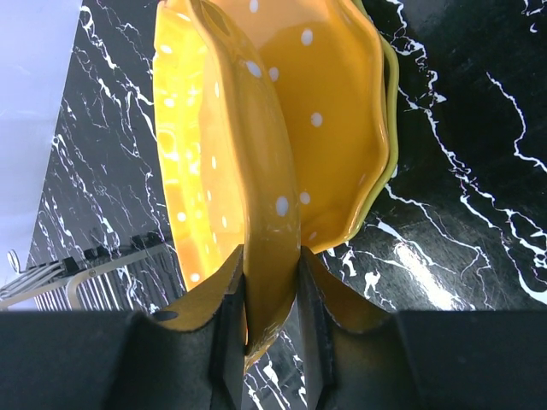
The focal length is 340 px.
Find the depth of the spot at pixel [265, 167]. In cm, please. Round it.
11 cm.
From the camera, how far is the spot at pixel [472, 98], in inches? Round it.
7 in.
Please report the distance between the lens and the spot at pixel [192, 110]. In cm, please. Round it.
22 cm.
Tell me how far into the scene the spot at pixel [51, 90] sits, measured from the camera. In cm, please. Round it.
45 cm.
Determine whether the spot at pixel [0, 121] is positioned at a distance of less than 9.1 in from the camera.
No.
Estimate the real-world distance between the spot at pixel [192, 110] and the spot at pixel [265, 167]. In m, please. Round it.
0.13 m.
